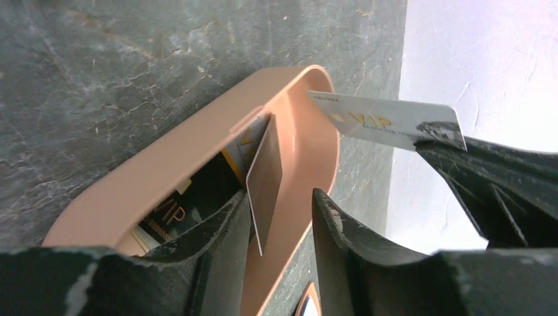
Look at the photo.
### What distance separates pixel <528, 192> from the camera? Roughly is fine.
13 centimeters

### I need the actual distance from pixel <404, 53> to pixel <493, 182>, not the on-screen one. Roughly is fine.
62 centimeters

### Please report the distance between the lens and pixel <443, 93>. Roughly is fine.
65 centimeters

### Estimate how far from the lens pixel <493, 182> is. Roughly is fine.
14 centimeters

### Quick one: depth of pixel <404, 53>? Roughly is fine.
66 centimeters

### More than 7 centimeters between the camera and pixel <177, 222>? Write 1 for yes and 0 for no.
1

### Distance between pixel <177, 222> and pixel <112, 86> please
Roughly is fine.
7 centimeters

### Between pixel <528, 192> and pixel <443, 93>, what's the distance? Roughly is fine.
60 centimeters

